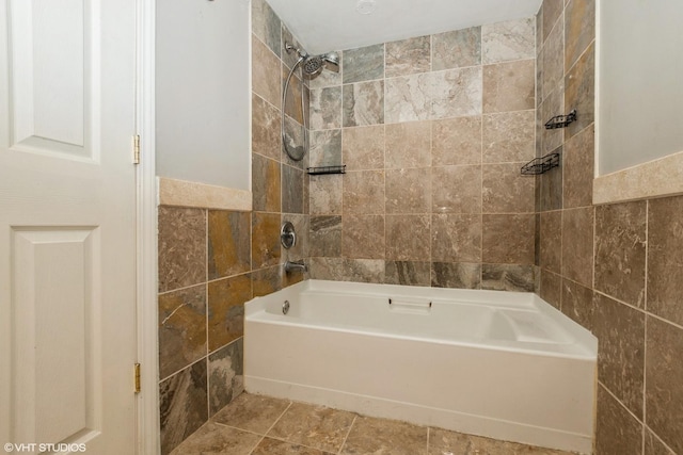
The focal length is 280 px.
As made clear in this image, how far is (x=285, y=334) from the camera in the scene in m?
1.44

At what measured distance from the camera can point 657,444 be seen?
0.77 m

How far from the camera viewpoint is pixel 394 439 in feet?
3.85

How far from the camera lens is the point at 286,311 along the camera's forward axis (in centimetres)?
187

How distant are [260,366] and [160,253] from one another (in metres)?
0.81

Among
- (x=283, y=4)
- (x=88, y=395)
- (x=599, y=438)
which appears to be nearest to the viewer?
(x=88, y=395)

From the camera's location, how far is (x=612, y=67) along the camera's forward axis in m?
1.01

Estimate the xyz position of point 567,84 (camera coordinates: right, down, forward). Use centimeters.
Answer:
(109, -69, 135)

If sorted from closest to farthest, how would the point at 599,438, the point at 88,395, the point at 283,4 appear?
the point at 88,395 → the point at 599,438 → the point at 283,4

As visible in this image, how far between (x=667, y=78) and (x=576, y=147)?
0.52 m

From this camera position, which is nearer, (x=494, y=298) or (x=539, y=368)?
(x=539, y=368)

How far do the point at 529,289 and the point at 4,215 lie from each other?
7.82 feet

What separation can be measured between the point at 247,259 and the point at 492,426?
1.39 m

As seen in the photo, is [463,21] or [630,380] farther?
[463,21]

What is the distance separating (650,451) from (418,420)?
74 centimetres

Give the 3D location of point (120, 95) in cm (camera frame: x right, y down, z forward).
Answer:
(-75, -45, 94)

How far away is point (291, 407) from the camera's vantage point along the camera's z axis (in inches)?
54.2

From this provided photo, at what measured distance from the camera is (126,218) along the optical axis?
3.18 ft

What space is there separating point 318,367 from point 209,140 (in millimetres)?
1212

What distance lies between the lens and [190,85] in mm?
1192

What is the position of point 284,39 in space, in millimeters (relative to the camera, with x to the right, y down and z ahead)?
(-387, -1274, 1891)

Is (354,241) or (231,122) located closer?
(231,122)

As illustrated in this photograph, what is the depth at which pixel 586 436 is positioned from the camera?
1.08 m
